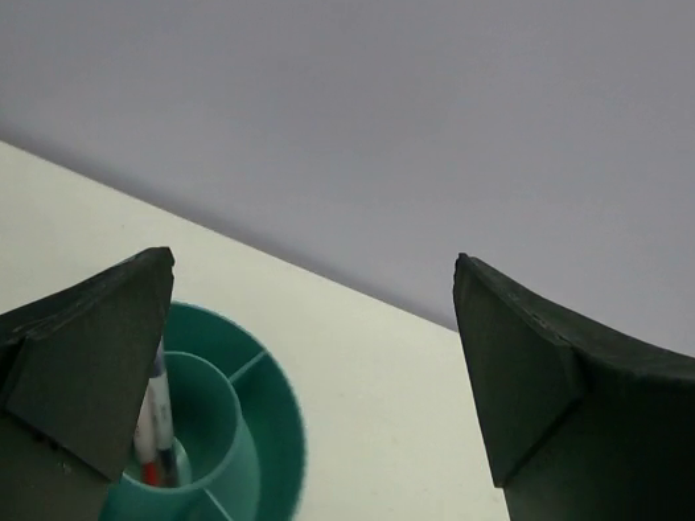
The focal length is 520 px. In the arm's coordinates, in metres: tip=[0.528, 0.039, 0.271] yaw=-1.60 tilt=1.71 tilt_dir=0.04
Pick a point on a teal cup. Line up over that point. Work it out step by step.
Teal cup: at (286, 447)
Going straight down, the gripper lands at: (178, 461)
Offset right in the image ~ 0.056 m
Offset up in the image ~ 0.022 m
Image right, in the arm's axes = (cos(yaw), sin(yaw)) = (cos(-1.60), sin(-1.60)) = (-0.029, -1.000)
Image up, in the arm's axes = (-sin(yaw), cos(yaw)) = (1.000, -0.029)
Move = offset right * image right + offset up * image up = 0.056 * (-0.029, -1.000) + 0.022 * (1.000, -0.029) = (0.020, -0.057) m
Goal = tip + move = (0.528, 0.039) + (0.020, -0.057) = (0.548, -0.018) m
Length of the move = sqrt(0.020**2 + (-0.057)**2) = 0.060 m
Lined up already (within 0.02 m)? 0.060 >= 0.02, so no
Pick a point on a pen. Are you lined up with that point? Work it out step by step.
Pen: at (160, 415)
Going straight down, the gripper lands at: (178, 461)
Offset right in the image ~ -0.014 m
Offset up in the image ~ 0.012 m
Image right, in the arm's axes = (cos(yaw), sin(yaw)) = (cos(-1.60), sin(-1.60)) = (-0.029, -1.000)
Image up, in the arm's axes = (-sin(yaw), cos(yaw)) = (1.000, -0.029)
Move = offset right * image right + offset up * image up = -0.014 * (-0.029, -1.000) + 0.012 * (1.000, -0.029) = (0.012, 0.014) m
Goal = tip + move = (0.528, 0.039) + (0.012, 0.014) = (0.540, 0.053) m
Length of the move = sqrt(0.012**2 + 0.014**2) = 0.018 m
Lined up (within 0.02 m)? 0.018 < 0.02, so yes
